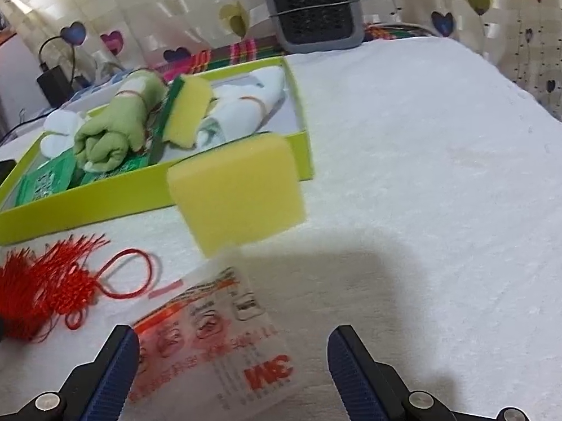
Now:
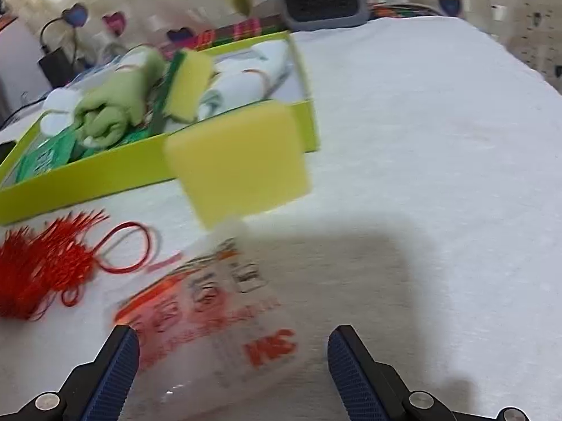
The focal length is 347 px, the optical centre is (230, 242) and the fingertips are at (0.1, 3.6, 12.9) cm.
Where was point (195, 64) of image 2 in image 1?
[194, 91]
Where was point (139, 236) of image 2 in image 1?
[140, 263]
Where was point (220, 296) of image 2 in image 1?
[221, 324]
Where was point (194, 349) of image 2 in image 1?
[197, 374]
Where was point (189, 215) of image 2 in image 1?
[188, 242]
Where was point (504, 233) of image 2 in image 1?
[493, 259]
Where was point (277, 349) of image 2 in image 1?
[275, 374]
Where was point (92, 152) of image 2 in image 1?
[92, 177]
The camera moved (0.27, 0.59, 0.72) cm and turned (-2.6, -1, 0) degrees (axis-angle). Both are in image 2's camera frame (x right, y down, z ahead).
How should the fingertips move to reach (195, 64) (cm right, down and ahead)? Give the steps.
Same point in image 1: (194, 91)
Lens distortion: too large to triangulate
Depth by eye ≈ 21.8 cm
Right of the camera ≈ -2.4 cm
Down from the camera ≈ -12.4 cm
Offset = (right, down, depth) - fingertips = (-2.4, -12.4, 21.8) - (0.1, 3.6, 12.9) = (-2.5, -16.0, 8.9) cm
Would the fingertips close on that exact spot? no
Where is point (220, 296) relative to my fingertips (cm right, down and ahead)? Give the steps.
Same point in image 1: (221, 324)
Lens distortion: small
Without the rotation = (221, 324) rotated by (2.6, 1, 0) degrees = (227, 308)
Parallax in y = 308 - 296 = 12 px
Pixels from centre = 308 - 242 = 66 px
Depth = (focal length * move down - pixels from centre * move ahead) / parallax = (347 * 0.59 - 66 * 0.72) / 12 = (204.73 - 47.52) / 12 = 157.21 / 12 = 13.1 cm
Right of the camera = (x - centre x) * depth / focal length = (220 - 230) * 13.1 / 347 = -0.4 cm
Down from the camera = (y - centre y) * depth / focal length = (296 - 242) * 13.1 / 347 = 2.0 cm
Offset = (right, down, depth) - fingertips = (-0.4, 2.0, 13.1) - (0.1, 3.6, 12.9) = (-0.5, -1.6, 0.2) cm
Would the fingertips close on that exact spot? maybe
